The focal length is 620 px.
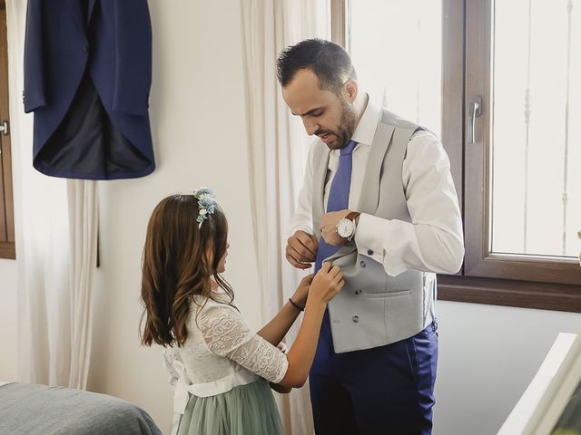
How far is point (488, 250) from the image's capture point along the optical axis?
6.60 ft

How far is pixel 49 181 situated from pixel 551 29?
7.09 ft

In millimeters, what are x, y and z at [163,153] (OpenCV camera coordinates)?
(-521, -263, 2549)

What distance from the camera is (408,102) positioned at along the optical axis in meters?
2.09

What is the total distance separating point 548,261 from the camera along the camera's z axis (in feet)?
6.24

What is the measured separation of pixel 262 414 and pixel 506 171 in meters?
1.10

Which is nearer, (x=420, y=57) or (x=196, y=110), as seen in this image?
(x=420, y=57)

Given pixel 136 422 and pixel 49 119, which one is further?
pixel 49 119

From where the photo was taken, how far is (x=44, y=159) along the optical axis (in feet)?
8.50

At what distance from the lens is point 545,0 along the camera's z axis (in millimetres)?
1905

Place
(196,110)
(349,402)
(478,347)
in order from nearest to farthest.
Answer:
(349,402)
(478,347)
(196,110)

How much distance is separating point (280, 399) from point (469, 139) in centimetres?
111

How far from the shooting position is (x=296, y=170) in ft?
6.94

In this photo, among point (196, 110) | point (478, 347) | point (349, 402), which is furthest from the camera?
point (196, 110)

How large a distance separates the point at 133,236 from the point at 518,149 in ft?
5.25

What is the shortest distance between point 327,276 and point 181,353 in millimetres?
408

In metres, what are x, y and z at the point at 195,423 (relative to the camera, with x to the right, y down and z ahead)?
(-0.23, 0.51, 1.52)

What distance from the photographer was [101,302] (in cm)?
279

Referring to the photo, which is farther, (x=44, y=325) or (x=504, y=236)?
(x=44, y=325)

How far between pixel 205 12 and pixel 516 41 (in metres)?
1.15

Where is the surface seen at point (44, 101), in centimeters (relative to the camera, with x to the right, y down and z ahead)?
(-98, -46, 246)

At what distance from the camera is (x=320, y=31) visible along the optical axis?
6.72 ft

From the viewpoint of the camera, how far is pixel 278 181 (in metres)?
2.16
